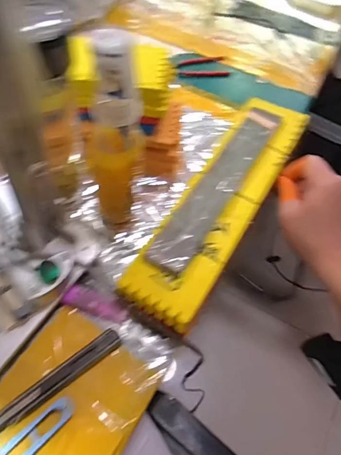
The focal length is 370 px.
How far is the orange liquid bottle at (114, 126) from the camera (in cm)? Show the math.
Opposite edges: (119, 29), (110, 225)
Real size ≈ 19.7 cm
Apparent size = √((119 - 110)² + (225 - 29)²) = 196 px
Depth = focal length · real size / apparent size = 370 · 19.7 / 196 = 37.2 cm
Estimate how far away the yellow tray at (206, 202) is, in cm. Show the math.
Opposite edges: (274, 105), (147, 314)
Real size ≈ 29.2 cm
Apparent size = √((274 - 147)² + (314 - 105)²) = 245 px
Depth = focal length · real size / apparent size = 370 · 29.2 / 245 = 44.1 cm
